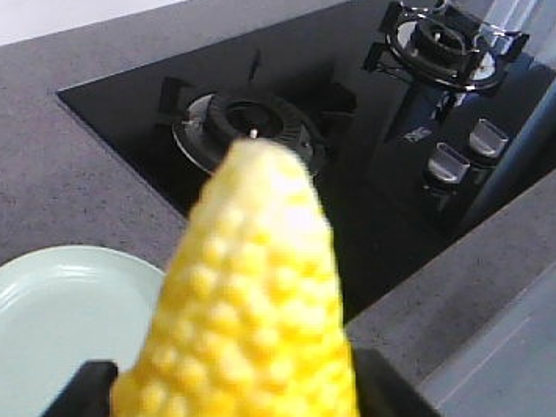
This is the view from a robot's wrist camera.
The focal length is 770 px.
pixel (83, 155) distance from viewpoint ... 31.2 in
pixel (348, 265) distance from viewpoint ... 30.7 in
pixel (74, 135) distance from viewpoint ... 32.0 in
pixel (415, 270) distance from viewpoint ... 31.7 in
pixel (353, 182) distance from viewpoint ... 34.8 in
